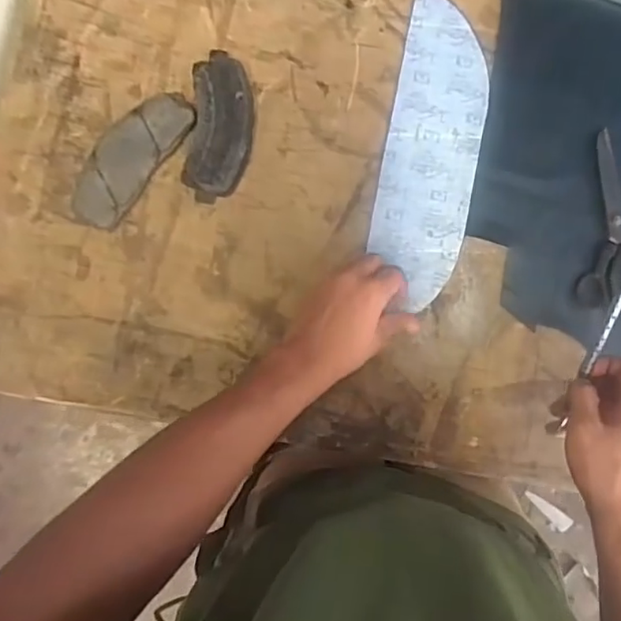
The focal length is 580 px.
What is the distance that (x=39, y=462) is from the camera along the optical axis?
5.336 feet

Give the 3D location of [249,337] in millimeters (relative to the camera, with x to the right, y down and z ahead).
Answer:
(-50, 27, 592)

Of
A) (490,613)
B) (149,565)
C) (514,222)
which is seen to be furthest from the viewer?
(514,222)

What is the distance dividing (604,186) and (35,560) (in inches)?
22.43

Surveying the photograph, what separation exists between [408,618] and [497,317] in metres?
0.348

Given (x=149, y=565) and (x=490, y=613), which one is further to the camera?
(x=149, y=565)

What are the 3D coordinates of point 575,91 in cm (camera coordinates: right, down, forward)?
(28.5, -23.4, 58.0)

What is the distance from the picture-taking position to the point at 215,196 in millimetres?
602

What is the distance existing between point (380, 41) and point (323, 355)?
34.4 centimetres

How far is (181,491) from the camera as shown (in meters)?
0.394

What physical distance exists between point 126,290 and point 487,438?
1.238ft

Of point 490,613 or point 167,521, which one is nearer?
point 490,613

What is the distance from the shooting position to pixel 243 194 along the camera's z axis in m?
0.606

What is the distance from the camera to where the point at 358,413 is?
1.864 feet

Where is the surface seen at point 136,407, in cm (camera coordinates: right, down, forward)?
(-15.2, 9.2, 59.8)

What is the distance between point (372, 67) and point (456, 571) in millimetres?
490

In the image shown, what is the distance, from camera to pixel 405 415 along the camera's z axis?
56.7cm

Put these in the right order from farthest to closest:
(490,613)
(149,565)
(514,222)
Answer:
1. (514,222)
2. (149,565)
3. (490,613)

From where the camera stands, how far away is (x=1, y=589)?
1.074 ft

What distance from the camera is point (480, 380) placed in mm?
568

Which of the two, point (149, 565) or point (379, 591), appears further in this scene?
point (149, 565)

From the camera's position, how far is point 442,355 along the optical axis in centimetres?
57.2

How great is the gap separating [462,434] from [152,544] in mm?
312
